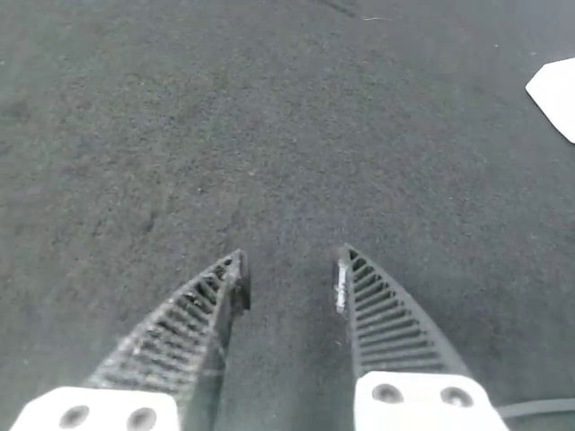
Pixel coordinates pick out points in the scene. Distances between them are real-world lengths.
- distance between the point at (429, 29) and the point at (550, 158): 4 inches
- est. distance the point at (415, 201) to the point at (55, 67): 8 inches
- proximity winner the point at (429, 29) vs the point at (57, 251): the point at (57, 251)
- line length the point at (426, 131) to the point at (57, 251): 8 inches
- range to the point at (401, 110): 9 inches
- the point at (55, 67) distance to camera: 9 inches
